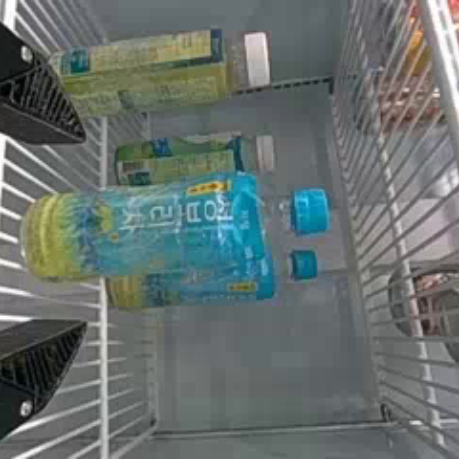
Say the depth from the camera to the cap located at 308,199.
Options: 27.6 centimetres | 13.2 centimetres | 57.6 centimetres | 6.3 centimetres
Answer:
27.6 centimetres
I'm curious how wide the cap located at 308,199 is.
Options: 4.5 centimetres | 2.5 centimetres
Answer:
2.5 centimetres
